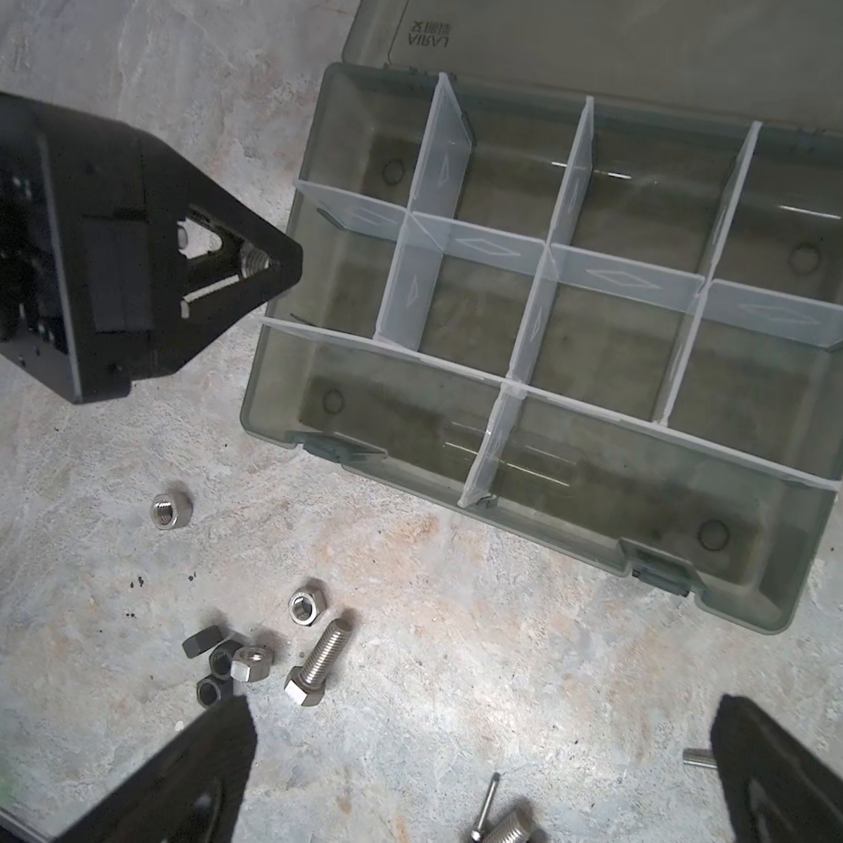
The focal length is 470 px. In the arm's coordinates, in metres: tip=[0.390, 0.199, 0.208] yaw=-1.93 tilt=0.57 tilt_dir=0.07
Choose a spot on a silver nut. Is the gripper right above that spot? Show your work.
Silver nut: at (252, 659)
Spot straight below the gripper: (558, 560)
Error right in the picture ≈ -0.200 m
Error up in the picture ≈ -0.067 m
Picture right, in the arm's axes = (cos(yaw), sin(yaw)) = (cos(-1.93), sin(-1.93)) = (-0.352, -0.936)
Picture up, in the arm's axes = (-sin(yaw), cos(yaw)) = (0.936, -0.352)
Move = error right × picture right + error up × picture up = -0.200 × (-0.352, -0.936) + (-0.067) × (0.936, -0.352) = (0.008, 0.211) m
Goal = tip + move = (0.390, 0.199) + (0.008, 0.211) = (0.398, 0.410) m
Length of the move = √(0.008² + 0.211²) = 0.211 m
Lined up (within 0.02 m)? 0.211 ≥ 0.02, so no
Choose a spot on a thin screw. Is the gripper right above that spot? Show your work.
Thin screw: at (336, 634)
Spot straight below the gripper: (558, 560)
Error right in the picture ≈ -0.139 m
Error up in the picture ≈ -0.046 m
Picture right, in the arm's axes = (cos(yaw), sin(yaw)) = (cos(-1.93), sin(-1.93)) = (-0.352, -0.936)
Picture up, in the arm's axes = (-sin(yaw), cos(yaw)) = (0.936, -0.352)
Move = error right × picture right + error up × picture up = -0.139 × (-0.352, -0.936) + (-0.046) × (0.936, -0.352) = (0.006, 0.146) m
Goal = tip + move = (0.390, 0.199) + (0.006, 0.146) = (0.396, 0.345) m
Length of the move = √(0.006² + 0.146²) = 0.146 m
Lined up (within 0.02 m)? 0.146 ≥ 0.02, so no
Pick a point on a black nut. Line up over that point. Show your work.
Black nut: at (205, 639)
Spot straight below the gripper: (558, 560)
Error right in the picture ≈ -0.238 m
Error up in the picture ≈ -0.056 m
Picture right, in the arm's axes = (cos(yaw), sin(yaw)) = (cos(-1.93), sin(-1.93)) = (-0.352, -0.936)
Picture up, in the arm's axes = (-sin(yaw), cos(yaw)) = (0.936, -0.352)
Move = error right × picture right + error up × picture up = -0.238 × (-0.352, -0.936) + (-0.056) × (0.936, -0.352) = (0.031, 0.242) m
Goal = tip + move = (0.390, 0.199) + (0.031, 0.242) = (0.421, 0.441) m
Length of the move = √(0.031² + 0.242²) = 0.244 m
Already lined up (within 0.02 m)? 0.244 ≥ 0.02, so no
